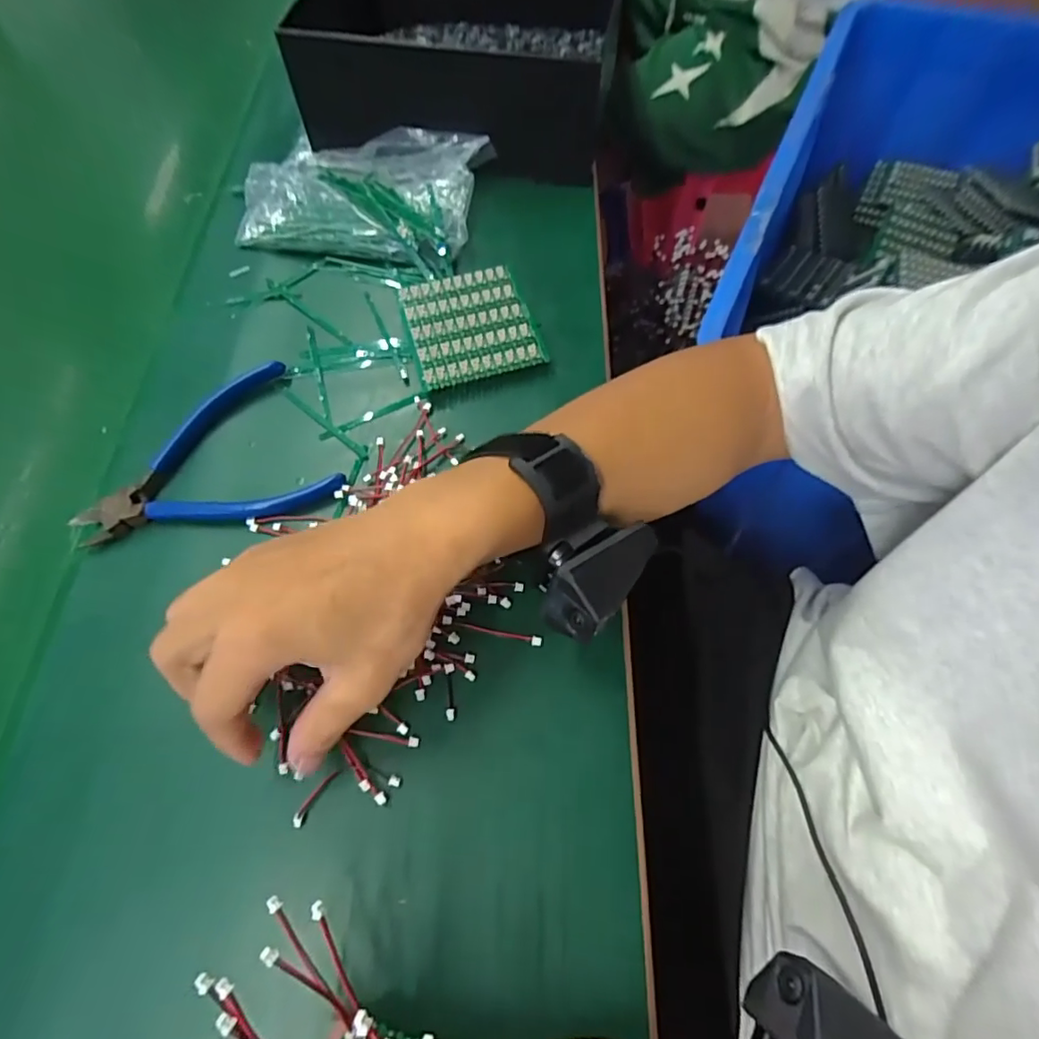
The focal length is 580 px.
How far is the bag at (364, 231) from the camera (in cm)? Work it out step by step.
Edges: (245, 179), (469, 210)
True span parallel to the image plane ≈ 17.0 cm
Apparent span = sqrt((469 - 245)^2 + (210 - 179)^2) = 226 px
Depth = focal length * true span / apparent span = 580 * 17.0 / 226 = 43.6 cm
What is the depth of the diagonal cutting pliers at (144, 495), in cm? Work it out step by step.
Edges: (69, 525), (346, 480)
True span parallel to the image plane ≈ 16.9 cm
Apparent span = sqrt((346 - 69)^2 + (525 - 480)^2) = 281 px
Depth = focal length * true span / apparent span = 580 * 16.9 / 281 = 34.9 cm
